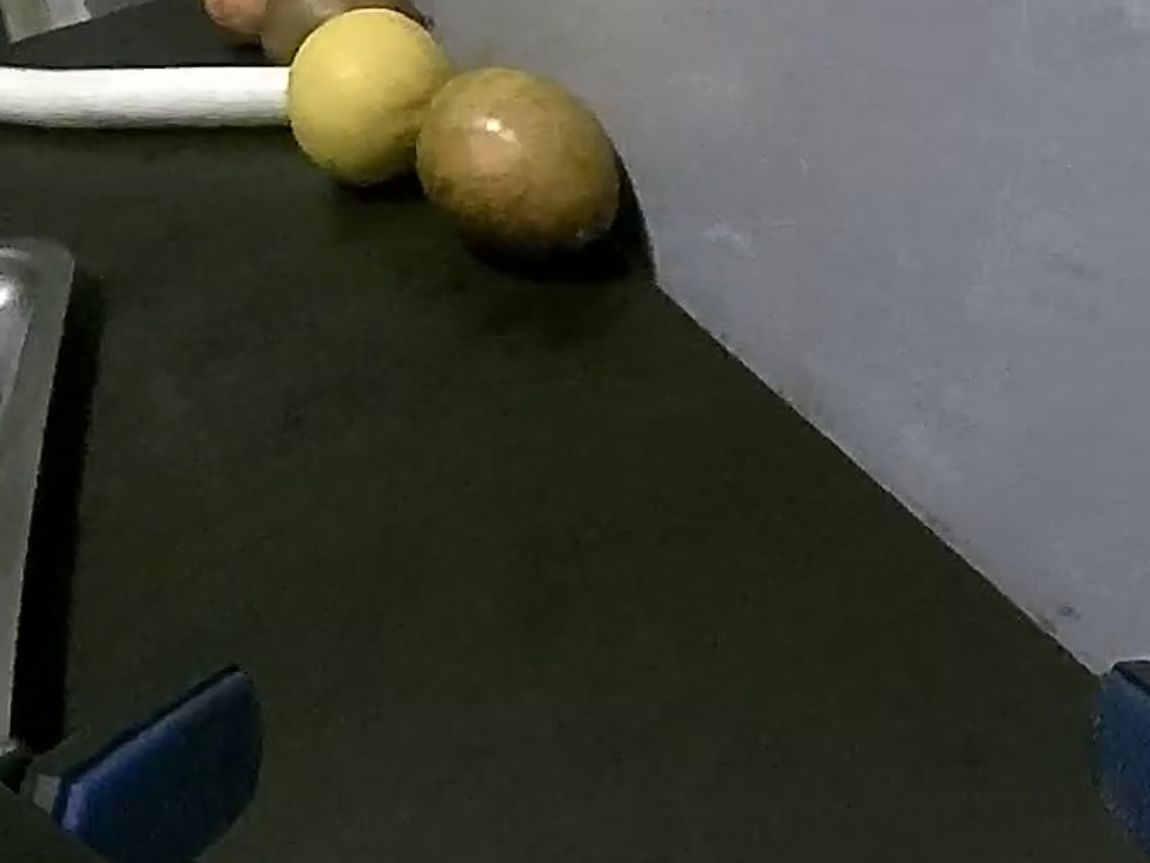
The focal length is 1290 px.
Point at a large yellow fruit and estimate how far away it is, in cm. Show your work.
Location: (368, 74)
Edge pixels: (326, 169), (395, 12)
Size in pixels = sqrt((395 - 326)^2 + (169 - 12)^2) = 171 px
True size ≈ 5.5 cm
Distance from the camera = focal length * true size / size in pixels = 1290 * 5.5 / 171 = 41.5 cm
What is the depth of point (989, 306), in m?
0.243
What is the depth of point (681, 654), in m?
0.253
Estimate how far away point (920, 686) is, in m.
0.244
